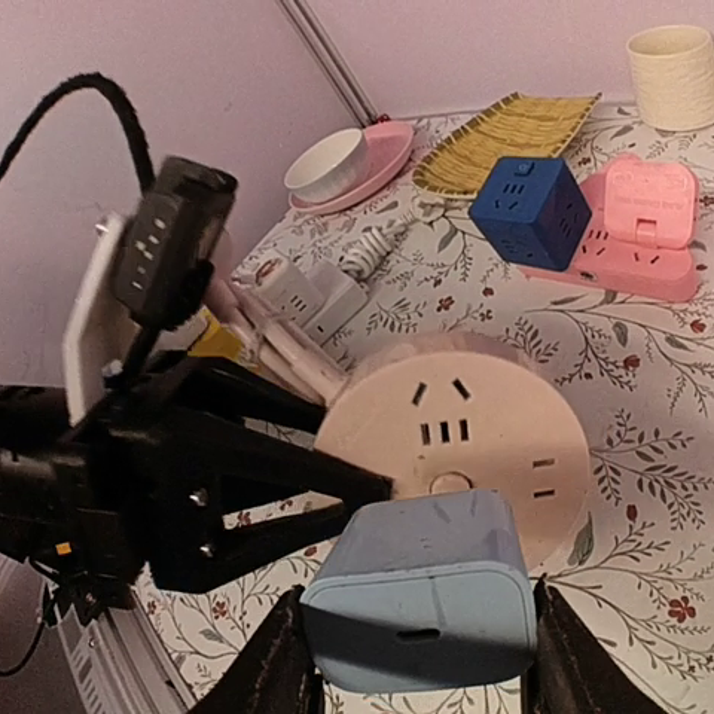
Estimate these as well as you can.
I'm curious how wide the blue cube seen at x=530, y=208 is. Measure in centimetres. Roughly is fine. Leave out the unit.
8
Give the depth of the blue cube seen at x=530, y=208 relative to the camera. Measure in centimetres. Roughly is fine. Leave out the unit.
31
